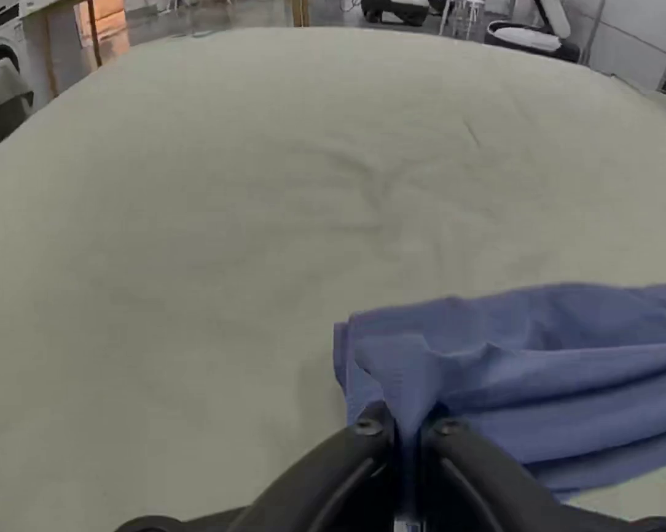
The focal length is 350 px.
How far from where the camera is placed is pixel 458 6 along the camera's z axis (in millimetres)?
2454

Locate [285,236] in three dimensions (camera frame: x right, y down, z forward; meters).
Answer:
(-0.035, -0.021, 0.256)

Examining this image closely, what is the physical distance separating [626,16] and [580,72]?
2.527 m

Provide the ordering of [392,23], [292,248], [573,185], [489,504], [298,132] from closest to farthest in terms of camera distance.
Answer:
[489,504]
[292,248]
[573,185]
[298,132]
[392,23]

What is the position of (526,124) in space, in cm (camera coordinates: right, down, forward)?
(26.2, -19.9, 40.4)

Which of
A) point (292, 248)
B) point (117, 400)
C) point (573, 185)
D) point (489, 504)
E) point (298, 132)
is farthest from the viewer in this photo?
point (298, 132)

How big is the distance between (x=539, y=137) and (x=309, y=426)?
1.414 feet

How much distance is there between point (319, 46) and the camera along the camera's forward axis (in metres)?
0.676

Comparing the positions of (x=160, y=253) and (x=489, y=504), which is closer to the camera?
(x=489, y=504)

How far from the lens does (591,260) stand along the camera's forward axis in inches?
8.97

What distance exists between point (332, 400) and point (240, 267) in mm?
113

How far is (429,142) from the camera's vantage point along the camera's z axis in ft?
1.168

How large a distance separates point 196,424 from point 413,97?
18.43 inches

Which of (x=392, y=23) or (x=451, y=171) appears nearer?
(x=451, y=171)

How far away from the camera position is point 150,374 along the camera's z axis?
0.183 meters

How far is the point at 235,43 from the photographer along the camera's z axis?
2.436 ft

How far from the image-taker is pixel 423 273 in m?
0.226

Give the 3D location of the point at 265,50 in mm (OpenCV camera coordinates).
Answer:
(-167, -461, 665)

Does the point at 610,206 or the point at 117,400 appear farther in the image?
the point at 610,206

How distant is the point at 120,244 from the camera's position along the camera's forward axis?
0.857 ft

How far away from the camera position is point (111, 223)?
0.281 metres

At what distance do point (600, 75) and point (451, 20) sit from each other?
2.729 meters

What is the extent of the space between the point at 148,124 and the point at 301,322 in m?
0.403
